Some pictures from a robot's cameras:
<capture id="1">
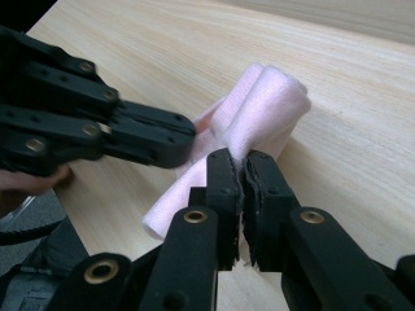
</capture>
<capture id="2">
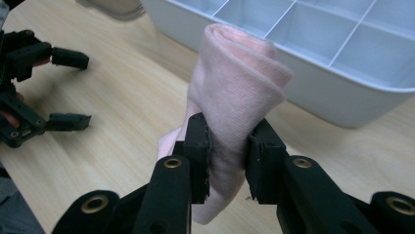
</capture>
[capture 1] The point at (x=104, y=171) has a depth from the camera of 21.5 centimetres.
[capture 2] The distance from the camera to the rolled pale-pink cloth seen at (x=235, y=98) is 7.8 centimetres.
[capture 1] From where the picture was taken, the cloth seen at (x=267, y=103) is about 8.8 centimetres away.
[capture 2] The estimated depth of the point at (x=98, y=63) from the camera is 29.8 centimetres.
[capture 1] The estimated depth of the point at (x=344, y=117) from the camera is 15.1 centimetres.
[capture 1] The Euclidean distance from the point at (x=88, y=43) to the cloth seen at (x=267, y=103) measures 29.8 centimetres.
